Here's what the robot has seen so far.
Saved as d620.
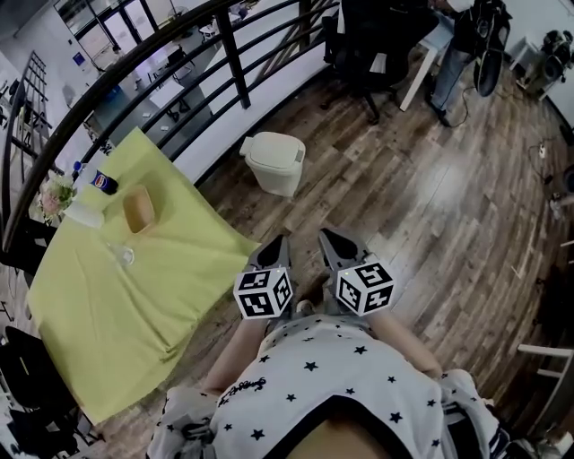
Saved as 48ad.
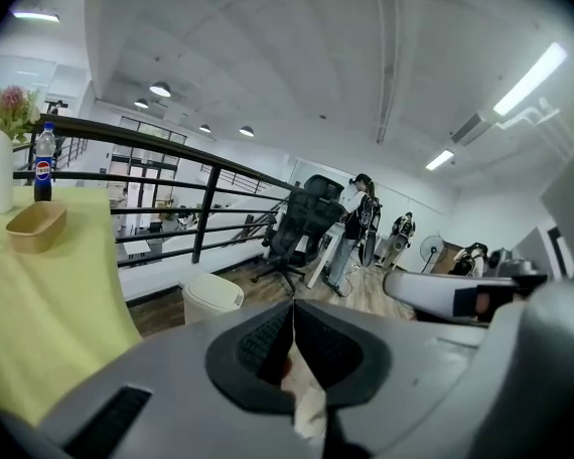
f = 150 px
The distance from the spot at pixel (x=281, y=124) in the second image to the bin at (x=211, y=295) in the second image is 5.48 m.
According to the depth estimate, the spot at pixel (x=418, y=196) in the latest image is 3.50 m from the camera.
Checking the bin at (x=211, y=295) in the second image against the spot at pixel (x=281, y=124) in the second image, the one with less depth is the bin at (x=211, y=295) in the second image.
